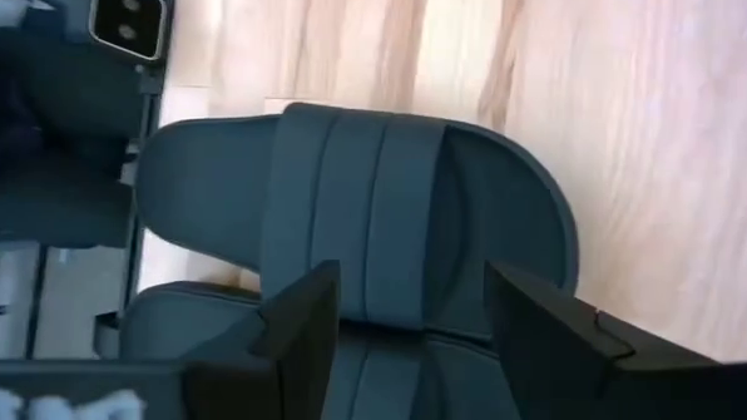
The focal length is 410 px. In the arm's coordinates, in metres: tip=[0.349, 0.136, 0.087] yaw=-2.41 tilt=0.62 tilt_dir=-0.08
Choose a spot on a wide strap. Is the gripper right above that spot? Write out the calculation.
Wide strap: at (354, 156)
Where the gripper would land: (462, 259)
Error right in the image: about -0.034 m
Error up in the image: about 0.040 m
Image right, in the arm's axes = (cos(yaw), sin(yaw)) = (cos(-2.41), sin(-2.41)) = (-0.744, -0.668)
Image up, in the arm's axes = (-sin(yaw), cos(yaw)) = (0.668, -0.744)
Move = error right * image right + error up * image up = -0.034 * (-0.744, -0.668) + 0.040 * (0.668, -0.744) = (0.052, -0.007) m
New position = tip + move = (0.349, 0.136) + (0.052, -0.007) = (0.401, 0.129) m
Length of the move = sqrt(0.052^2 + (-0.007)^2) = 0.052 m
Lined up (within 0.02 m)? 0.052 >= 0.02, so no
